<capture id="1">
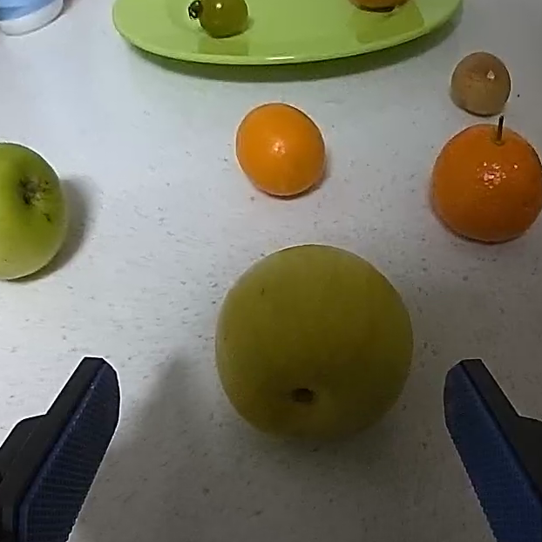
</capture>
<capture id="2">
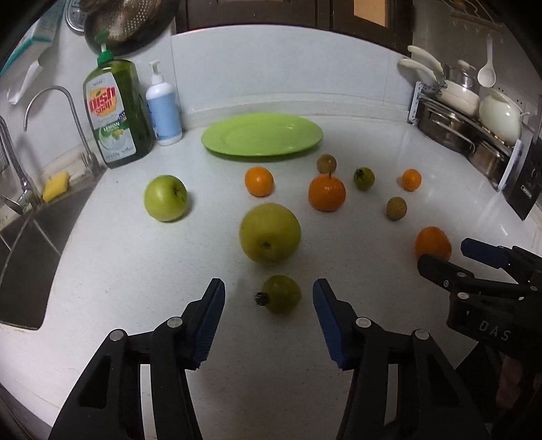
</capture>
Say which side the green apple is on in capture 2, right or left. left
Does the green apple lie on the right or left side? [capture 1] left
